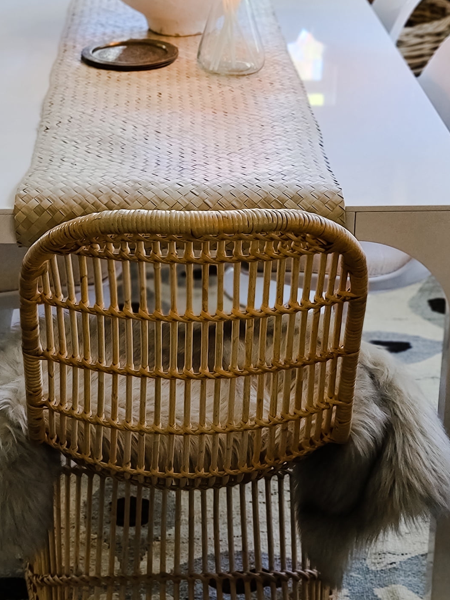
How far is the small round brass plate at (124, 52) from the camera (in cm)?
197.0
